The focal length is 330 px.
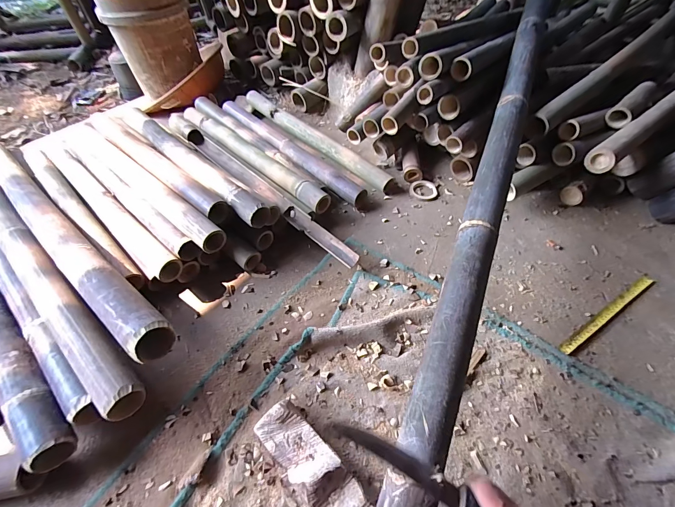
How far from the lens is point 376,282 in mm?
726

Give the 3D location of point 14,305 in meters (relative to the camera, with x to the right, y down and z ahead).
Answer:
(-0.647, 0.104, 0.651)

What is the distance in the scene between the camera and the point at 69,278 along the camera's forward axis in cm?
60.8

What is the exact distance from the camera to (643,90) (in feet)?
2.70

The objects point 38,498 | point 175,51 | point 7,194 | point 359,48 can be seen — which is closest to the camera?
point 38,498

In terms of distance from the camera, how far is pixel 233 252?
0.74 metres

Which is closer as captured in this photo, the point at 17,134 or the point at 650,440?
the point at 650,440

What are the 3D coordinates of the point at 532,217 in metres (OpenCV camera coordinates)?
(0.500, -0.093, 0.834)

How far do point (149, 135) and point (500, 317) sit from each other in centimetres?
99.7

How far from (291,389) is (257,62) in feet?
3.94

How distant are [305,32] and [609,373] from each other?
1.20 meters

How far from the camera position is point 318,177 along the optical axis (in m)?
0.91

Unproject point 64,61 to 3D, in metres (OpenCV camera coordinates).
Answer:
(-1.705, -1.196, 2.034)

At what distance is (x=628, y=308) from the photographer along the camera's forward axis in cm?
67.2

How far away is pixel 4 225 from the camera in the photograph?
0.73 meters

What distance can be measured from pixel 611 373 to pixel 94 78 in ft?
8.54

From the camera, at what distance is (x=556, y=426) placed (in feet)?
1.78

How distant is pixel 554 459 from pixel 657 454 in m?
0.16

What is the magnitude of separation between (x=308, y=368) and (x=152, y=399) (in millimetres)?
290

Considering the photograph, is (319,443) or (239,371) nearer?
(319,443)

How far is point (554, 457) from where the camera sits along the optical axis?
51.6 centimetres

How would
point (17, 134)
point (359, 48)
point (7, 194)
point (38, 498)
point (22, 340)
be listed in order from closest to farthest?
point (38, 498) < point (22, 340) < point (7, 194) < point (359, 48) < point (17, 134)

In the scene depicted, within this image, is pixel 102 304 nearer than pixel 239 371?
Yes
